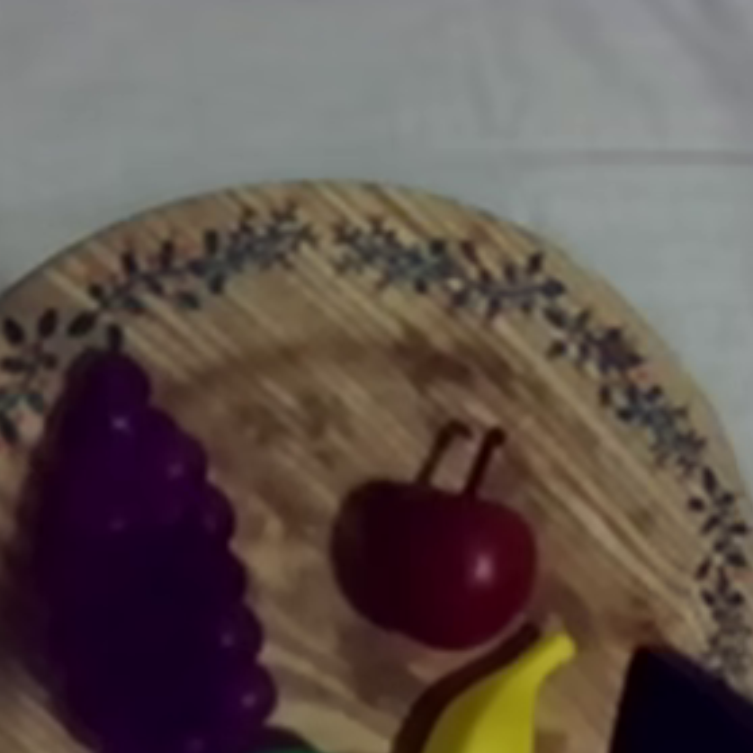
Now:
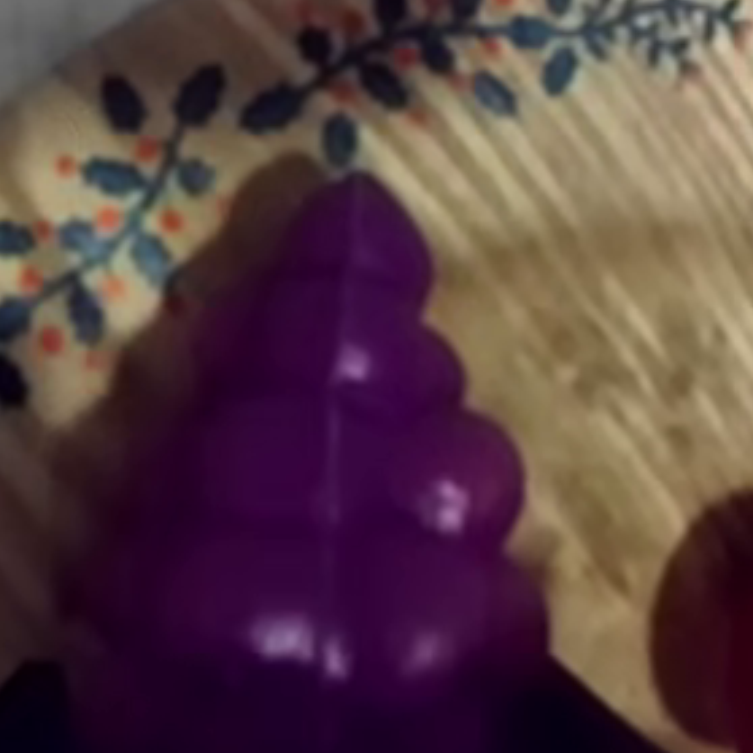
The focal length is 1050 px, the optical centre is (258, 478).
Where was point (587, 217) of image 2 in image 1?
[244, 351]
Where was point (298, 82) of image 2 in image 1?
[91, 310]
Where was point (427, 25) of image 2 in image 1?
[149, 273]
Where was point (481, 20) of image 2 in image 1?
[175, 265]
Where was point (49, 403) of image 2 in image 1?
out of view
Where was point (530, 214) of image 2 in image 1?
[213, 355]
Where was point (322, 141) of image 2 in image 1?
[106, 337]
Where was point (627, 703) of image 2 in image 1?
[329, 608]
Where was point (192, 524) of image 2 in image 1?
[63, 492]
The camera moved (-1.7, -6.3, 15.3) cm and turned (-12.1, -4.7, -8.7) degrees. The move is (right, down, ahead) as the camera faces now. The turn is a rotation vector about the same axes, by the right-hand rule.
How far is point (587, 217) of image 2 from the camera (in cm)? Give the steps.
In image 1: (244, 351)
Lens distortion: too large to triangulate
Depth by eye ≈ 14.9 cm
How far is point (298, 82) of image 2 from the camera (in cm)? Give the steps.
In image 1: (91, 310)
Lens distortion: too large to triangulate
Depth by eye ≈ 13.5 cm
